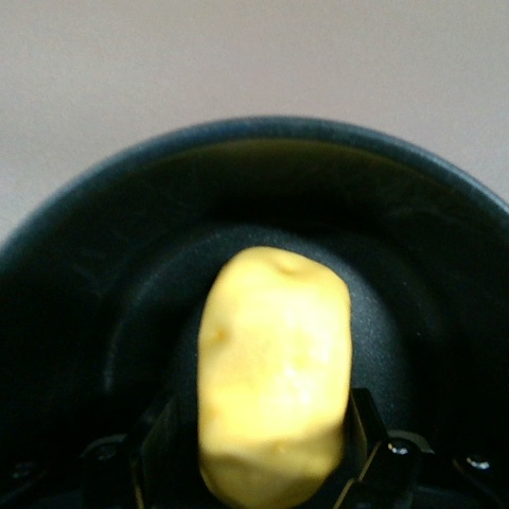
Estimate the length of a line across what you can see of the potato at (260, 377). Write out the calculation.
Actual size ≈ 5.0 cm
Endpoints: (197, 376), (349, 380)
Apparent size = √((349 − 197)² + (380 − 376)²) = 152 px
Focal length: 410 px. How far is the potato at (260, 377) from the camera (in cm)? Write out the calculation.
Depth = focal length × actual size ÷ apparent size = 410 × 5.0 ÷ 152 = 13.5 cm
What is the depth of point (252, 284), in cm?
13.5
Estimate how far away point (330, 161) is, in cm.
11.7
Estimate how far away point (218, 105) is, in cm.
19.1
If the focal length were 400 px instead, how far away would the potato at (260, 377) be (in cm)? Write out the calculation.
Depth = focal length × actual size ÷ apparent size = 400 × 5.0 ÷ 152 = 13.2 cm
